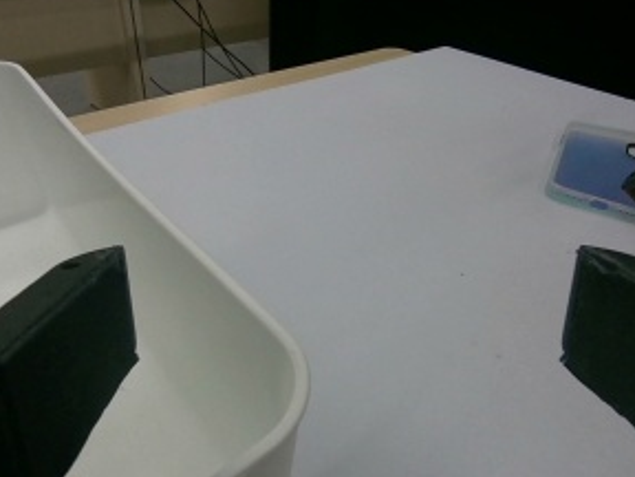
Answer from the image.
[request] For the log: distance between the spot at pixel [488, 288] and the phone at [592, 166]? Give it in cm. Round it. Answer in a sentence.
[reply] The distance separating the spot at pixel [488, 288] and the phone at [592, 166] is roughly 20 centimetres.
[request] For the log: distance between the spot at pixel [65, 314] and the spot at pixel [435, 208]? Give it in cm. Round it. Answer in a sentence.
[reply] The distance separating the spot at pixel [65, 314] and the spot at pixel [435, 208] is roughly 30 centimetres.
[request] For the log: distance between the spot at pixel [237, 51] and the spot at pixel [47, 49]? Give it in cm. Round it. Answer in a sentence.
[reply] The distance separating the spot at pixel [237, 51] and the spot at pixel [47, 49] is roughly 67 centimetres.
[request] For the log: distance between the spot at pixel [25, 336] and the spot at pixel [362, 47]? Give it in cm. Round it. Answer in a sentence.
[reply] The distance separating the spot at pixel [25, 336] and the spot at pixel [362, 47] is roughly 148 centimetres.
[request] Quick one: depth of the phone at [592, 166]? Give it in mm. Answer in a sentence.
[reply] The phone at [592, 166] appears at a camera distance of 398 millimetres.
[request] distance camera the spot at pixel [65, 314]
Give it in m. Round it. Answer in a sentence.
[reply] In camera coordinates, the spot at pixel [65, 314] has a depth of 0.07 metres.
